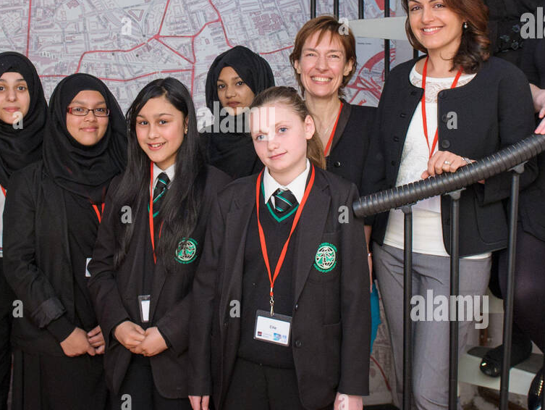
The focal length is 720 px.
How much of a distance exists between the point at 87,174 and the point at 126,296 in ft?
1.57

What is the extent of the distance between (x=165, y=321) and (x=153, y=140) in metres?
0.56

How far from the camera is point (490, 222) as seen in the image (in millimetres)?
2091

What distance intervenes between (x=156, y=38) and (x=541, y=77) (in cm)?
197

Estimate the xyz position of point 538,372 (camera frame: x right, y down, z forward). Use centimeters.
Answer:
(82, 52, 232)

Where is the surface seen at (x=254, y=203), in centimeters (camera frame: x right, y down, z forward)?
(-5, 0, 206)

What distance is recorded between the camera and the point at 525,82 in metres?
2.07

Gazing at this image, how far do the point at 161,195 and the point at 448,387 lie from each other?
1.03 m

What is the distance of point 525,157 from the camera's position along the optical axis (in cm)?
193

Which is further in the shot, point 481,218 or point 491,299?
point 491,299

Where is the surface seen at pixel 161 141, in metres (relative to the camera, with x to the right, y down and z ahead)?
(-0.35, -0.20, 2.25)

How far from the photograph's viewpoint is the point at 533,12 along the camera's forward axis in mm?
2333

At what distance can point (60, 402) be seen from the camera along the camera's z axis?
7.95 ft

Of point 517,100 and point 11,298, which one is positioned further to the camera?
point 11,298

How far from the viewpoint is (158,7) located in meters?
3.54

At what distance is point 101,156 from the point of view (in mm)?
2502

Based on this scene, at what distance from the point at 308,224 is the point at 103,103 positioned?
0.95 meters

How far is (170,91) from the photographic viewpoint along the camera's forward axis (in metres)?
2.29

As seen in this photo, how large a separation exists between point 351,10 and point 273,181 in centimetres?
202

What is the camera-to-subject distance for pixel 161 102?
2.27 meters
